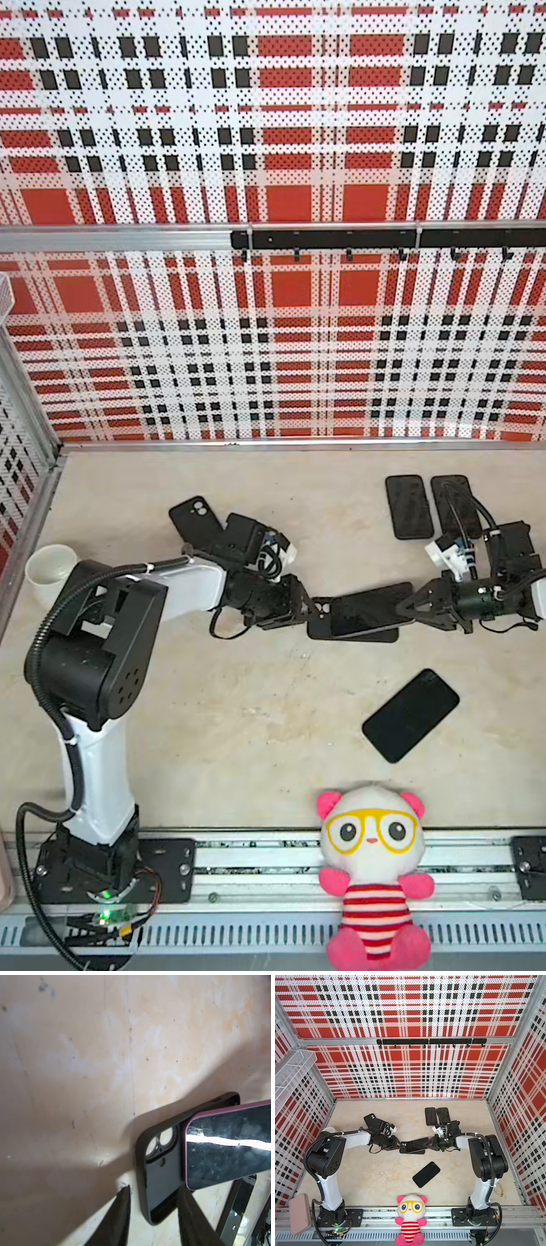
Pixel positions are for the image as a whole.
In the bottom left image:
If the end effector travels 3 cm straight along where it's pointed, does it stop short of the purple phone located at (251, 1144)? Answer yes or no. yes
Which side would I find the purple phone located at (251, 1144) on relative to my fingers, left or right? right
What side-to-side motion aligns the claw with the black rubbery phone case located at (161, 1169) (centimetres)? 0.6 cm to the right
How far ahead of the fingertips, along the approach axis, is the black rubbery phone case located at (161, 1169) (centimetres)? 2.6 cm
